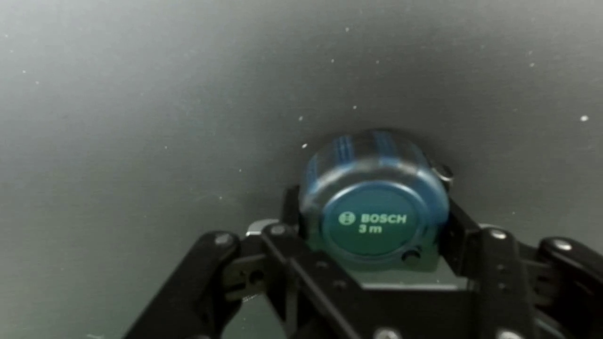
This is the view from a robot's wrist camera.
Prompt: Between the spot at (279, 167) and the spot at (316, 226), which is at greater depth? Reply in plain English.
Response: The farther one is the spot at (279, 167).

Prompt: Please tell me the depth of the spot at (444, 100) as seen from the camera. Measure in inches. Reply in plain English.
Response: It's about 5.8 inches away.

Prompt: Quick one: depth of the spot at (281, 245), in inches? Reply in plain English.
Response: 4.5 inches or so.

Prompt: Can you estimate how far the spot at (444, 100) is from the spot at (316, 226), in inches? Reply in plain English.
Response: Looks like 3.0 inches.

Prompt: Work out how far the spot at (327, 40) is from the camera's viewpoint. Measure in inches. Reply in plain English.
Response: That's 5.5 inches.

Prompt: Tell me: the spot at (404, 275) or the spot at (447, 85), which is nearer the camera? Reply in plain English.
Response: That's the spot at (447, 85).

